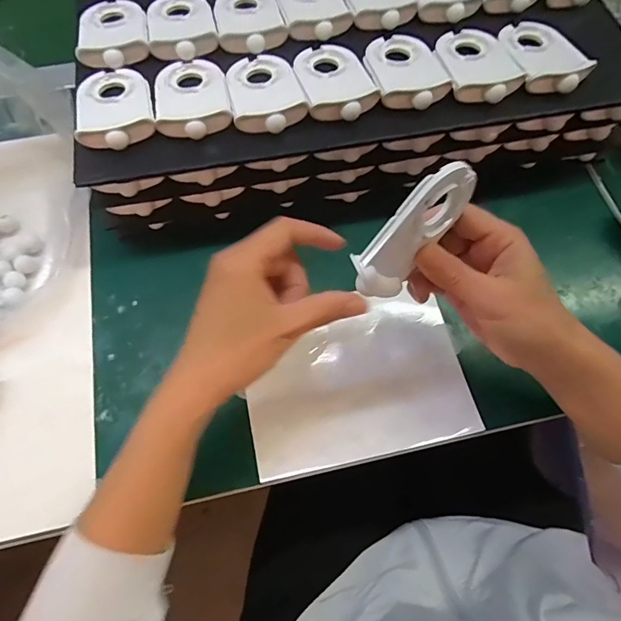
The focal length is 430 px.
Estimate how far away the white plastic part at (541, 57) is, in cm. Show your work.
Edges: (502, 29), (576, 87)
Physical span ≈ 8.1 cm
Apparent span = sqrt((576 - 502)^2 + (87 - 29)^2) = 94 px
Depth = focal length * physical span / apparent span = 430 * 8.1 / 94 = 37.1 cm
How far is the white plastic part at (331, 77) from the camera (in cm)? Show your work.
Edges: (302, 88), (377, 88)
Physical span ≈ 6.1 cm
Apparent span = 377 - 302 = 75 px
Depth = focal length * physical span / apparent span = 430 * 6.1 / 75 = 35.0 cm
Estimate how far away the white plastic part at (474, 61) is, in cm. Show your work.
Edges: (436, 42), (524, 81)
Physical span ≈ 8.1 cm
Apparent span = sqrt((524 - 436)^2 + (81 - 42)^2) = 96 px
Depth = focal length * physical span / apparent span = 430 * 8.1 / 96 = 36.3 cm
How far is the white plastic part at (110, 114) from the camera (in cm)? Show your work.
Edges: (120, 69), (120, 150)
Physical span ≈ 6.4 cm
Apparent span = 150 - 69 = 81 px
Depth = focal length * physical span / apparent span = 430 * 6.4 / 81 = 34.0 cm
